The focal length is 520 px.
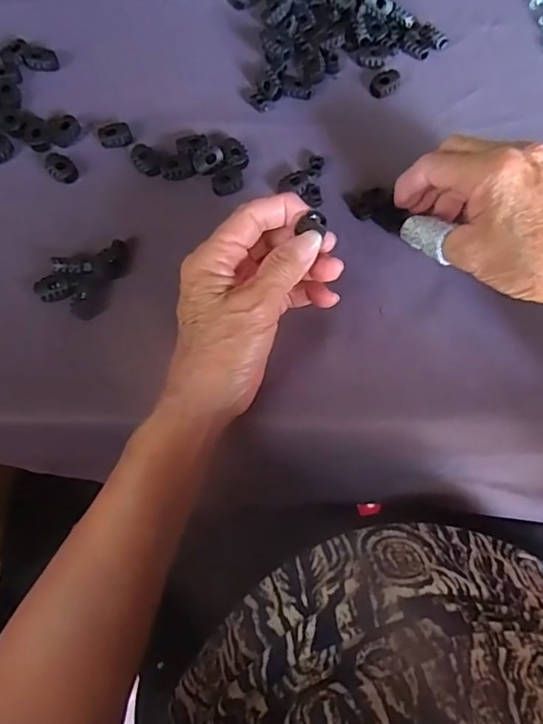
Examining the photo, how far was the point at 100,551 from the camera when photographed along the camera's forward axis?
0.857ft

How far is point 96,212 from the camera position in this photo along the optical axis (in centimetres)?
35.7

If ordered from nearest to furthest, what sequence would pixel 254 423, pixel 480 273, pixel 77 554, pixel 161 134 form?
pixel 77 554 < pixel 480 273 < pixel 254 423 < pixel 161 134

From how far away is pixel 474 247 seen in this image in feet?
0.954

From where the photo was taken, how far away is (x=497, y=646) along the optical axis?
24.9 cm

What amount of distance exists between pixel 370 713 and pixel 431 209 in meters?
0.293

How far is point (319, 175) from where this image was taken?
0.363m

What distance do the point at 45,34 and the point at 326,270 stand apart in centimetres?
30.2

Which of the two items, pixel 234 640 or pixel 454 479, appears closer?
pixel 234 640

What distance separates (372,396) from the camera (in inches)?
13.38

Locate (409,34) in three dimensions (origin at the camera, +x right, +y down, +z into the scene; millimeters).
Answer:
(104, -247, 389)

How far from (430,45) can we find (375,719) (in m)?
0.434

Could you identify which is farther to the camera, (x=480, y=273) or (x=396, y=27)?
(x=396, y=27)

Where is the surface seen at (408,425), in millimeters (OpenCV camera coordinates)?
(89, 41, 338)

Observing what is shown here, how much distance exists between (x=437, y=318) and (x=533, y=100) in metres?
0.198

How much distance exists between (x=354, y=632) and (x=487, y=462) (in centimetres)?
14.9

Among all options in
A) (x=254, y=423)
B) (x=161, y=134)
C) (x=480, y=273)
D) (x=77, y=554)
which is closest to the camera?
(x=77, y=554)

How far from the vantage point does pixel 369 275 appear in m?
0.351

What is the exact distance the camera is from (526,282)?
10.99 inches

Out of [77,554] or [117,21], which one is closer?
[77,554]

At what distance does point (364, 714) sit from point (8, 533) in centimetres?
63.2

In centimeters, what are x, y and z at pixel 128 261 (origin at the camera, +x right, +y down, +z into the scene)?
(-9.7, -6.8, 35.1)

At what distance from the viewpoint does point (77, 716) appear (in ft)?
0.824
